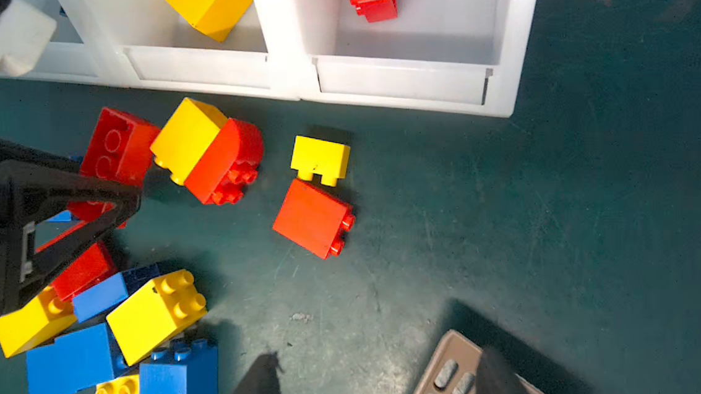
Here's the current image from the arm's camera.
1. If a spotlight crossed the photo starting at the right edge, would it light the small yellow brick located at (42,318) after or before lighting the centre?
After
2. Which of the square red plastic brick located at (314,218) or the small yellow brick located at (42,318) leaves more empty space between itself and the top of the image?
The small yellow brick
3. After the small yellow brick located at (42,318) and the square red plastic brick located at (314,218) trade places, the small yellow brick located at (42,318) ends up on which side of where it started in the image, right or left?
Right
